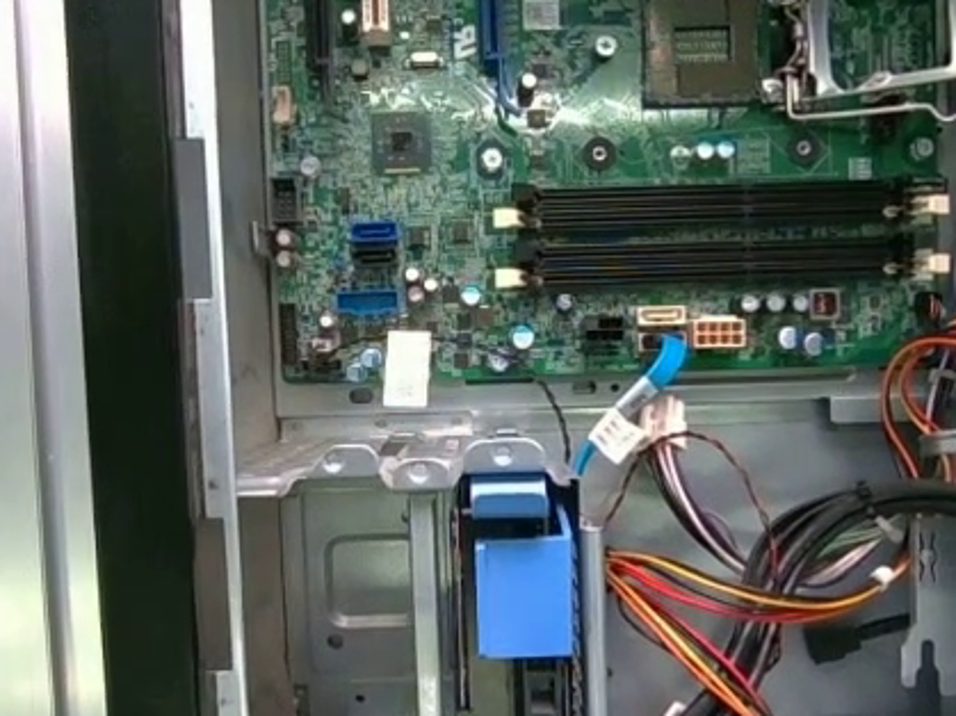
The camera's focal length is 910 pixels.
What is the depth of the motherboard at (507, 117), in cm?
32.8
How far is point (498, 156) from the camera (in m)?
0.325
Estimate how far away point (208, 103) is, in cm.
17.8
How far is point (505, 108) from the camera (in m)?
0.325
